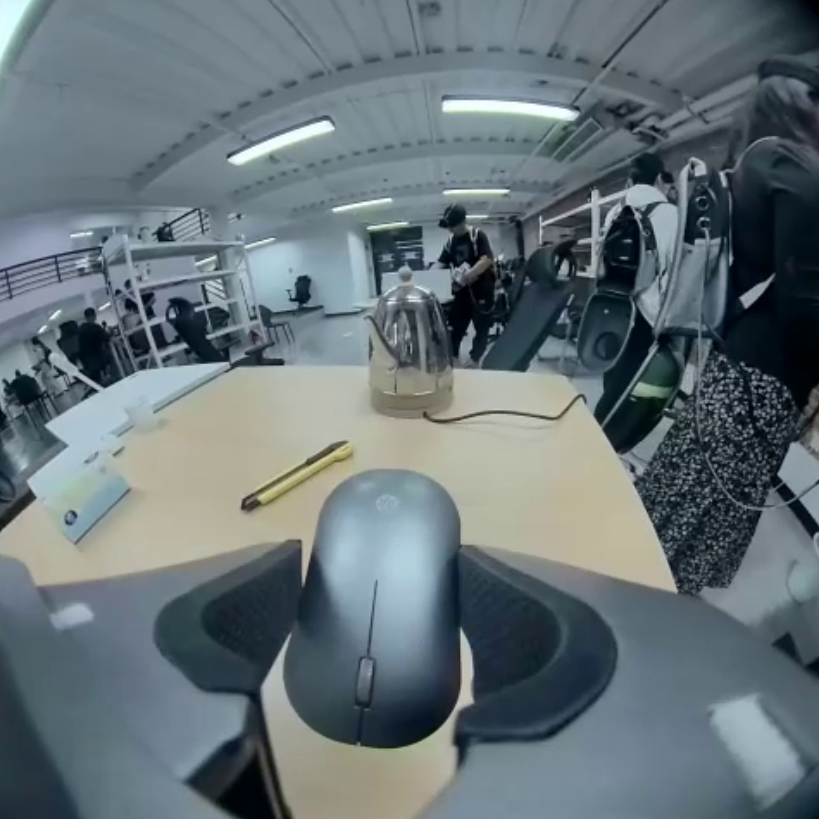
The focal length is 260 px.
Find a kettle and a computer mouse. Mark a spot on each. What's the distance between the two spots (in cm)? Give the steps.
Kettle: pixel (409, 337), depth ~ 39.8 cm
Computer mouse: pixel (371, 656), depth ~ 6.8 cm
Difference across the image ~ 21.3 cm
Depth difference = 39.8 - 6.8 = 33.0 cm
Total distance = sqrt(difference across the image**2 + depth difference**2) = sqrt(21.3**2 + 33.0**2) = 39.3 cm
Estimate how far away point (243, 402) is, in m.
0.580
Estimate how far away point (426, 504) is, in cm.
10.1
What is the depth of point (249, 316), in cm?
398.2
